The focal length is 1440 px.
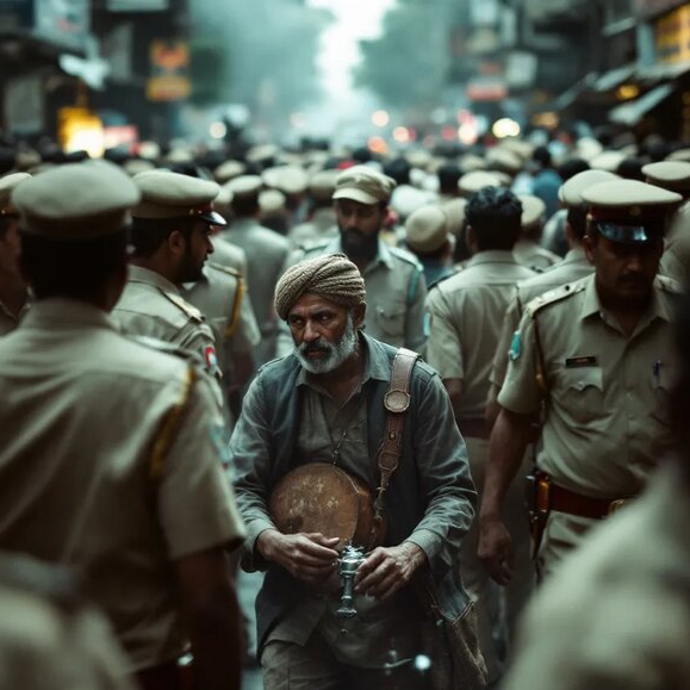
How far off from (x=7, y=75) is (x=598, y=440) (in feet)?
91.7

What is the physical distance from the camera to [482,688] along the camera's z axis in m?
4.66

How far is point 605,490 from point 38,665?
3513mm

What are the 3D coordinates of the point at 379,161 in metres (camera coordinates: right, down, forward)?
(0.44, -2.32, 18.27)

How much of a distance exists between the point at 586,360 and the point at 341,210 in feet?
10.9

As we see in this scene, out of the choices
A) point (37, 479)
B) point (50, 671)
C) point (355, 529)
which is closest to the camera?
point (50, 671)

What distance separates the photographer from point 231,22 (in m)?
73.1

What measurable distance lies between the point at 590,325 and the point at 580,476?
549 millimetres

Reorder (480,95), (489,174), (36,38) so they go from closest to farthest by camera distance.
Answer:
(489,174) < (36,38) < (480,95)

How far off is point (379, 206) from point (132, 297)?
3314 mm

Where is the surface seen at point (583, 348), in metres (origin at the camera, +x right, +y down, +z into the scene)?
(0.86, 0.01, 5.22)

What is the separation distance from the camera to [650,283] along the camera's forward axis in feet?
16.8

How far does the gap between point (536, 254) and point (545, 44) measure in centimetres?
3776

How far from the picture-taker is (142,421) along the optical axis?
9.74 feet

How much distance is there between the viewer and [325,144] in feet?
81.8

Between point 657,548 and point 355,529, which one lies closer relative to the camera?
point 657,548

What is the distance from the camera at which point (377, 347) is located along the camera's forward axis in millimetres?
4812

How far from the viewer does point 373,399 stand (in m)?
4.73

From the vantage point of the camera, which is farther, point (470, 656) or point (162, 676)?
point (470, 656)

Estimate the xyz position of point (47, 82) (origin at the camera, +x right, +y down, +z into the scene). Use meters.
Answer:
(-7.36, -6.48, 35.47)

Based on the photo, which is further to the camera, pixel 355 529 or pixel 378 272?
pixel 378 272

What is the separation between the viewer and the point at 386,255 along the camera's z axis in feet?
26.7

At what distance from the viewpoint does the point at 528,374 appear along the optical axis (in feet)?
17.8
